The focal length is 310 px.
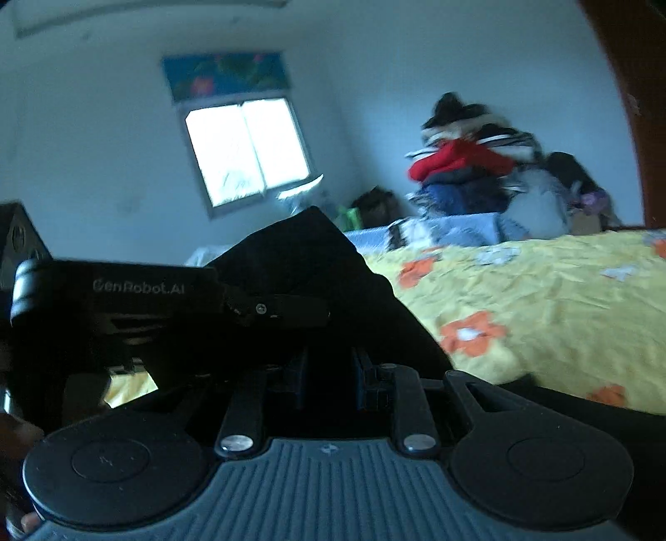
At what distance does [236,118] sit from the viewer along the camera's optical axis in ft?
7.942

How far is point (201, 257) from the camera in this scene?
4.516 feet

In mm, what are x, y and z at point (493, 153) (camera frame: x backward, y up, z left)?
(-1660, 795, -1035)

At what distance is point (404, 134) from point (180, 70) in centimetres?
213.3

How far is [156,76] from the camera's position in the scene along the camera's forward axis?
1895 mm

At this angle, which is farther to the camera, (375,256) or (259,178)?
(259,178)

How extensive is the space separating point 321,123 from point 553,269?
295.7 centimetres

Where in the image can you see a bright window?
(248, 150)

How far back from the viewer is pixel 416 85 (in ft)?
7.392

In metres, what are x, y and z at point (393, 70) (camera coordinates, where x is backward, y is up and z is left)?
(-2.315, 1.895, -0.575)

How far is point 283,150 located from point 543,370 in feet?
9.322

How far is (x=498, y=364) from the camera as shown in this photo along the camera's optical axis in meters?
0.308

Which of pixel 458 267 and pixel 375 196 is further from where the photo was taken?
pixel 375 196

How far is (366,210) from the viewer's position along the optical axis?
2.843 m

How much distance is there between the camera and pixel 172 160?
207.2 cm

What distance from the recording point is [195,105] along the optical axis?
2170mm

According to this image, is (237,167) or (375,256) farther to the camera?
(237,167)

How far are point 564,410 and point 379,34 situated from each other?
10.316 ft
